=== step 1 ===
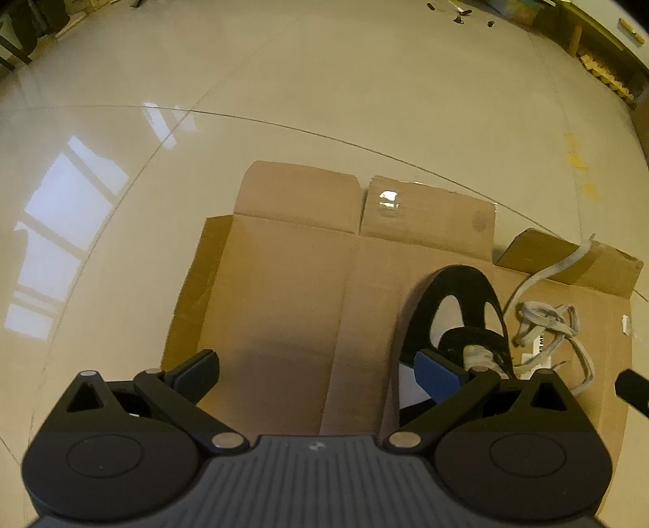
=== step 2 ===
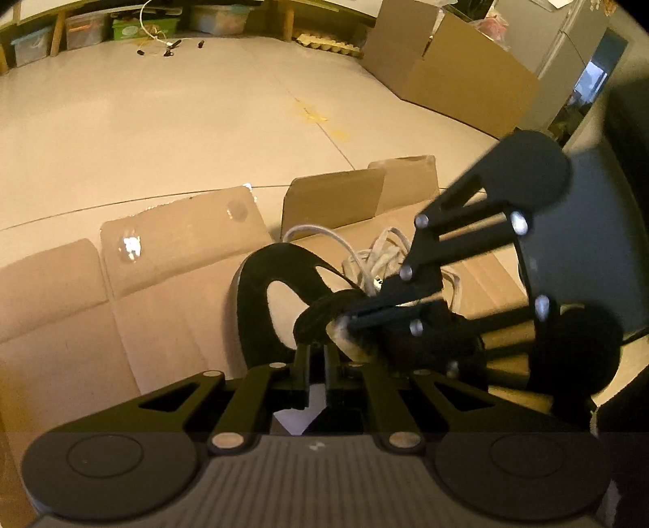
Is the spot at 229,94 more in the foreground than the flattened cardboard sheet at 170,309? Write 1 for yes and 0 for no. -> 0
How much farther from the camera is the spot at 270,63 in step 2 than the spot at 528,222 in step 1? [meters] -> 0.345 meters
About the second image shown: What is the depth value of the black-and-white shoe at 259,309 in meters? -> 0.185 meters
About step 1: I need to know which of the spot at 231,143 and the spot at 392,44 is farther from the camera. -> The spot at 392,44
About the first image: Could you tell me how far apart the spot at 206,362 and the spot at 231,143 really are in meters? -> 0.319 meters
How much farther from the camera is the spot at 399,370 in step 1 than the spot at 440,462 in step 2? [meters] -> 0.180 meters
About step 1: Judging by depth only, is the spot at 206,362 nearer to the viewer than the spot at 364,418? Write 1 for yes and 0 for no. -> 1
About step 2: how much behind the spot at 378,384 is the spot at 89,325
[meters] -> 0.093 meters
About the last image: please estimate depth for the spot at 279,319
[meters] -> 0.183 meters
